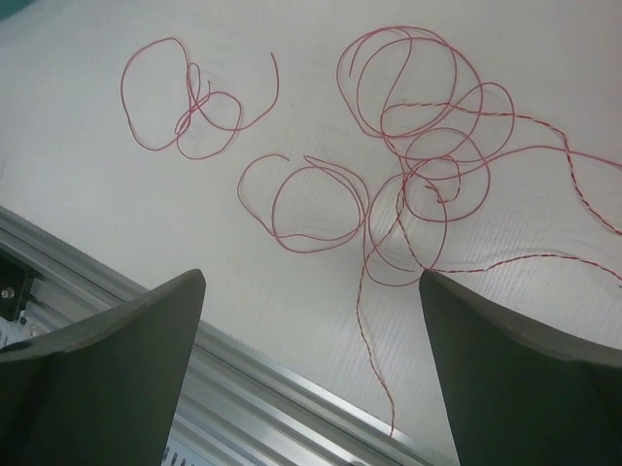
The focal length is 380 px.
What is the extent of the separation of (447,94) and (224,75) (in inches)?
8.17

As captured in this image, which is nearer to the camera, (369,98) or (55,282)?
(369,98)

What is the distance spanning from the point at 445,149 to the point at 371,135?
6.2cm

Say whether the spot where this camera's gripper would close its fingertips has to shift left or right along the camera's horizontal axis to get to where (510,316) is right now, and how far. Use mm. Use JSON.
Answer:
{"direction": "right", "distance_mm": 53}

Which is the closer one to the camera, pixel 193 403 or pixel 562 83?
pixel 562 83

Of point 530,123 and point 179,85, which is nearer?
point 530,123

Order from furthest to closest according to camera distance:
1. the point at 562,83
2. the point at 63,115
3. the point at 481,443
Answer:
1. the point at 63,115
2. the point at 562,83
3. the point at 481,443

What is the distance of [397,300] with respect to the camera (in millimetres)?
319

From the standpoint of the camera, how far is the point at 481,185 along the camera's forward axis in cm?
29.7

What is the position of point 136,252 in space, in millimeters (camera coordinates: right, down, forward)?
(-186, 16, 401)

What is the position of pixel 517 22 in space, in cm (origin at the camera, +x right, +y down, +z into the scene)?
(15.7, -16.5, 28.7)

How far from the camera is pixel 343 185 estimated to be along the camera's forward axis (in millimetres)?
331

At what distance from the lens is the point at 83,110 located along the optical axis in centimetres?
41.8

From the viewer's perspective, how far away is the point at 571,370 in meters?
0.063

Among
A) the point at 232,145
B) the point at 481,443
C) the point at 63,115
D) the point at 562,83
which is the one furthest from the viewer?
the point at 63,115

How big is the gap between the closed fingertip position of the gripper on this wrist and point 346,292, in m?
0.188

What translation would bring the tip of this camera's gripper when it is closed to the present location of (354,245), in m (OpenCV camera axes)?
(0.038, -0.011, 0.180)

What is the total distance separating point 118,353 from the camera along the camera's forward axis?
0.087 m

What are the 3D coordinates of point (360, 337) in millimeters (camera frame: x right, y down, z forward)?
(42, 87, 330)

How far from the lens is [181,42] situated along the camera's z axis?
0.378 metres

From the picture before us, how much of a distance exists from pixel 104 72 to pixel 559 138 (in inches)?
17.43

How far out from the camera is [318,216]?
1.111 feet

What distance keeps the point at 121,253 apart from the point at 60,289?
10.0cm

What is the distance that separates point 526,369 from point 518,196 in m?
0.249

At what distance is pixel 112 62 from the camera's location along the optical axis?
1.328ft

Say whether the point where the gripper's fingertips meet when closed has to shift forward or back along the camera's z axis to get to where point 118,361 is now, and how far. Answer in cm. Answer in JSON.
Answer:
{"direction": "back", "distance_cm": 6.2}

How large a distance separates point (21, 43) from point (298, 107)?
1.197ft
